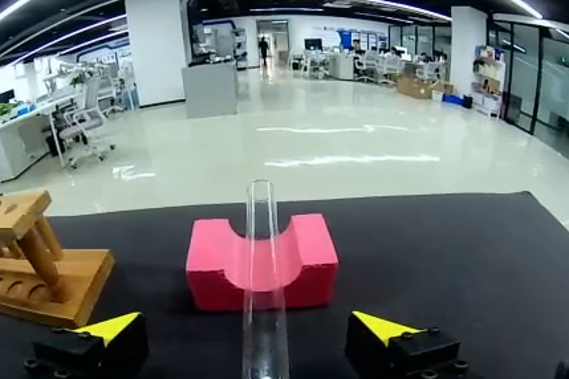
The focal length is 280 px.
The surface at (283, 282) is 2 centimeters above the tabletop.
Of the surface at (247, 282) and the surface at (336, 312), the surface at (247, 282) is higher.
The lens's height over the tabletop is 13 centimeters.
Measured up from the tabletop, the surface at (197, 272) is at 4 centimeters.
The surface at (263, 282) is 2 centimeters above the tabletop.
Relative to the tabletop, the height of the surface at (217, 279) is 3 centimeters.
